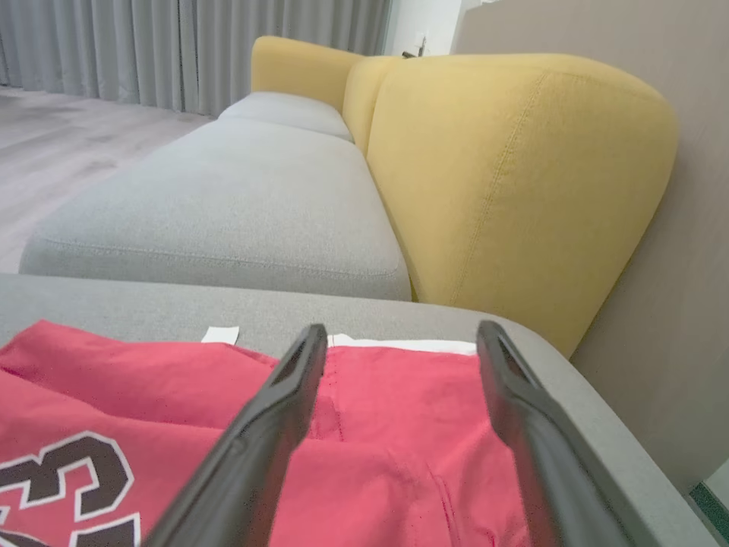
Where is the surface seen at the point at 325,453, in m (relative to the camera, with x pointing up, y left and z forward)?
(-0.100, 0.022, 0.204)

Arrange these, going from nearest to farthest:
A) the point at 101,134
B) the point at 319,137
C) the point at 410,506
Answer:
the point at 410,506
the point at 319,137
the point at 101,134

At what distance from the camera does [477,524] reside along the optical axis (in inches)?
7.04

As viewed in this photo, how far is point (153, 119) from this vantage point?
2833 mm

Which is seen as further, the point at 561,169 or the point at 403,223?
the point at 403,223

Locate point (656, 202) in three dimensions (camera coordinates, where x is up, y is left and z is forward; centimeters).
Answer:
(10.7, -43.2, 52.2)

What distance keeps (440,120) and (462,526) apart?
2.222 ft

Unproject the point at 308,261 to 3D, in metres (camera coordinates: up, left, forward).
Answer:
(0.017, 0.083, 0.575)

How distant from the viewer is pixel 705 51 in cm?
51.6

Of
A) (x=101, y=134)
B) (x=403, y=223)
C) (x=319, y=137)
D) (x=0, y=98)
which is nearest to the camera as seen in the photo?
(x=403, y=223)

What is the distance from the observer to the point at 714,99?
495 millimetres

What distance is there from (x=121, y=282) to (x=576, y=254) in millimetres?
588

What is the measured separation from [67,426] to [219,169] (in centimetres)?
66.9

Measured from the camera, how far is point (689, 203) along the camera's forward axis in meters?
0.51

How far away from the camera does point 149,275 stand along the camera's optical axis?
0.54 metres

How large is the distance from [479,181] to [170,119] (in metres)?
3.05

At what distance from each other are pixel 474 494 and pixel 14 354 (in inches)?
11.74

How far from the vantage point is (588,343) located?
658 mm

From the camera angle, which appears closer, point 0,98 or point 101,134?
point 101,134

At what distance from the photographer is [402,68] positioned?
1.21 meters

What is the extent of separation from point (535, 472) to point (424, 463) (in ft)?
0.51

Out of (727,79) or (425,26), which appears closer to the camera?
(727,79)

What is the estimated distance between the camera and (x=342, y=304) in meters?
0.44
